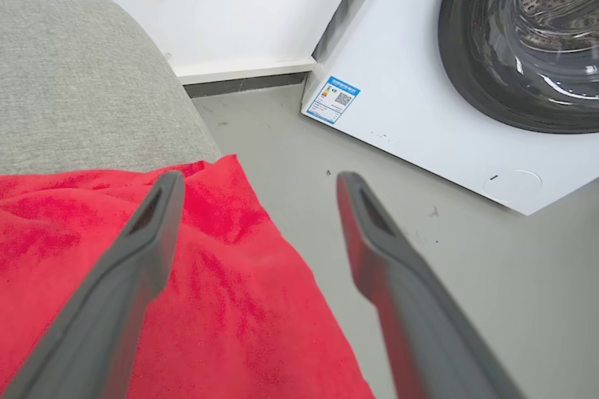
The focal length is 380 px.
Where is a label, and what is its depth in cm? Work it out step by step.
Position in the image: (337, 95)
Edges: (320, 119), (345, 83)
Size in pixels = √((345 - 320)² + (119 - 83)²) = 44 px
Actual size ≈ 8.5 cm
Depth = focal length × actual size / size in pixels = 380 × 8.5 / 44 = 73.4 cm
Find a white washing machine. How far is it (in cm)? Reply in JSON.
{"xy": [543, 32], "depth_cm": 60.1}
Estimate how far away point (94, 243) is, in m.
0.155
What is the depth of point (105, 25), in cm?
32.6
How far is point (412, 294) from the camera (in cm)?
7.0
